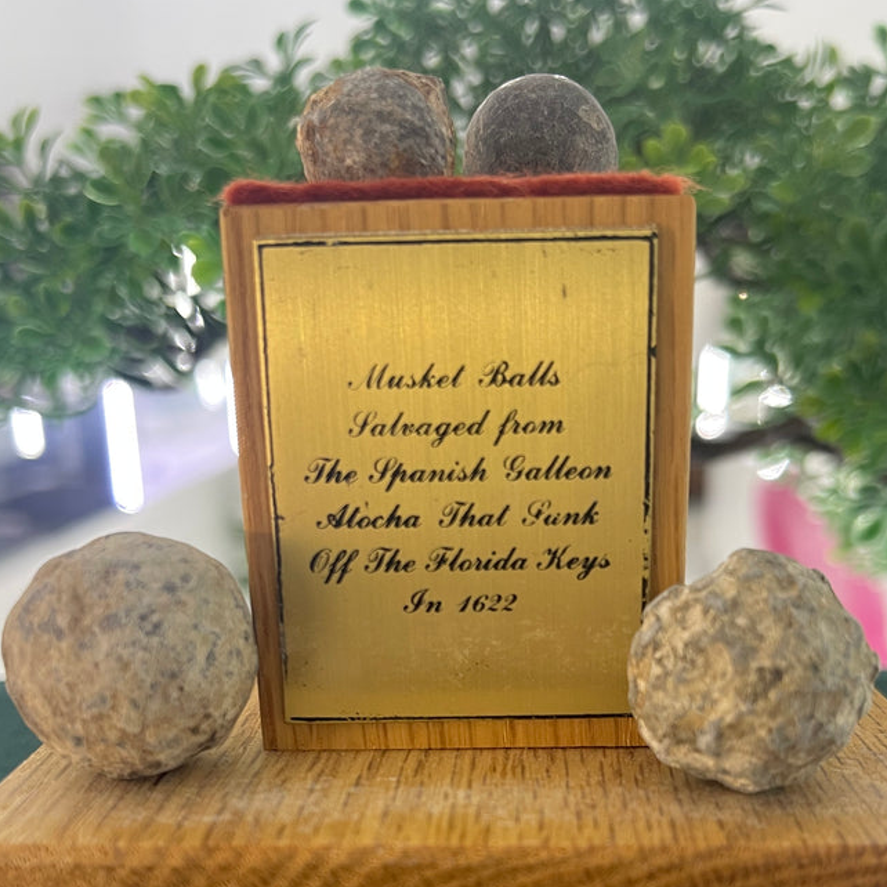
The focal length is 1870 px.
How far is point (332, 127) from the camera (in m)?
0.145
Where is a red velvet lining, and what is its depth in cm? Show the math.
Position in the image: (455, 188)
Edge pixels: (225, 192), (690, 184)
Apparent size = √((690 - 225)² + (192 - 184)²) = 465 px
True size ≈ 3.5 cm
Distance = focal length · true size / apparent size = 1870 · 3.5 / 465 = 14.1 cm
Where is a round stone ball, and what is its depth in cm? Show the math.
Position in the image: (131, 654)
Edge pixels: (7, 674), (252, 636)
Apparent size = √((252 - 7)² + (674 - 636)²) = 248 px
True size ≈ 1.8 cm
Distance = focal length · true size / apparent size = 1870 · 1.8 / 248 = 13.6 cm
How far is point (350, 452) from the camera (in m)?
0.147
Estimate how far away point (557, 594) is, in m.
0.149
